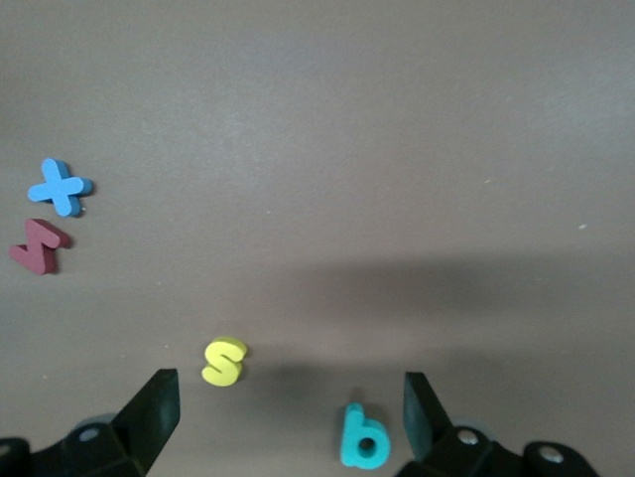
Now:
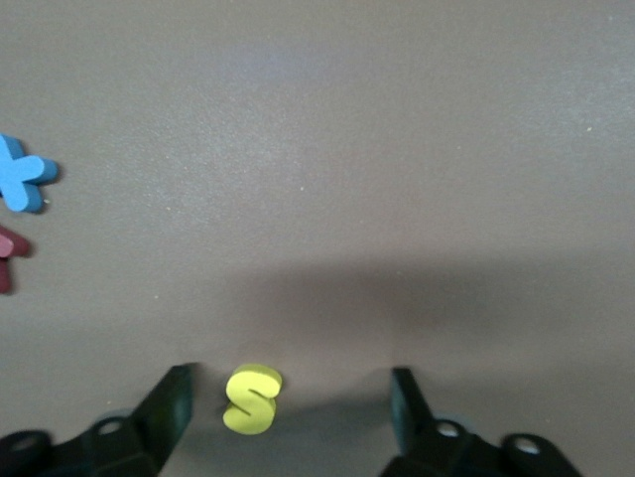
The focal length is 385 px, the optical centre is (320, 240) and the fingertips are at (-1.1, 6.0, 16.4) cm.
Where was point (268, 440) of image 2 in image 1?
[237, 392]
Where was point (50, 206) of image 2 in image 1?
[86, 212]
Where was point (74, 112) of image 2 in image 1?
[107, 138]
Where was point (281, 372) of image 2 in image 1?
[248, 343]
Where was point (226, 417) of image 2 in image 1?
[204, 373]
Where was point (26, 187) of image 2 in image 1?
[70, 199]
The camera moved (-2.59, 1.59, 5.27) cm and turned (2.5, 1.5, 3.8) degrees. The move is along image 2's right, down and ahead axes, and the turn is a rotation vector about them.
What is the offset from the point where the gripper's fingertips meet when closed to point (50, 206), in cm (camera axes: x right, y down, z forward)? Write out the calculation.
In image 1: (86, 212)
Lens distortion: small
Without the rotation = (86, 212) rotated by (-2.5, -1.5, -3.8) degrees = (71, 245)
Disparity in y = 245 − 206 = 39 px
Pixels from centre = 245 − 240 = 5 px
Depth = (focal length × move down − pixels from centre × move ahead) / disparity = (385 × 1.59 − 5 × 5.27) / 39 = (612.15 − 26.35) / 39 = 585.8 / 39 = 15.0 cm
Right of the camera = (x − centre x) × depth / focal length = (50 − 320) × 15.0 / 385 = -10.5 cm
Down from the camera = (y − centre y) × depth / focal length = (206 − 240) × 15.0 / 385 = -1.3 cm
From the fingertips = (right, down, depth) − fingertips = (-10.5, -1.3, 15.0) − (-1.1, 6.0, 16.4) = (-9.4, -7.3, -1.4) cm
Would the fingertips close on that exact spot? no
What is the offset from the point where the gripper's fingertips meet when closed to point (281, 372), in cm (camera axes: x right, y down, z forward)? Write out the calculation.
In image 1: (248, 343)
Lens distortion: small
Without the rotation = (248, 343) rotated by (-2.5, -1.5, -3.8) degrees = (244, 367)
Disparity in x = 244 − 281 = -37 px
Pixels from centre = 244 − 320 = -76 px
Depth = (focal length × move right − pixels from centre × move ahead) / disparity = (385 × (-2.59) − (-76) × 5.27) / (-37) = (-997.15 − (-400.52)) / (-37) = -596.63 / (-37) = 16.1 cm
Right of the camera = (x − centre x) × depth / focal length = (281 − 320) × 16.1 / 385 = -1.6 cm
Down from the camera = (y − centre y) × depth / focal length = (372 − 240) × 16.1 / 385 = 5.5 cm
From the fingertips = (right, down, depth) − fingertips = (-1.6, 5.5, 16.1) − (-1.1, 6.0, 16.4) = (-0.5, -0.5, -0.3) cm
Would the fingertips close on that exact spot? yes
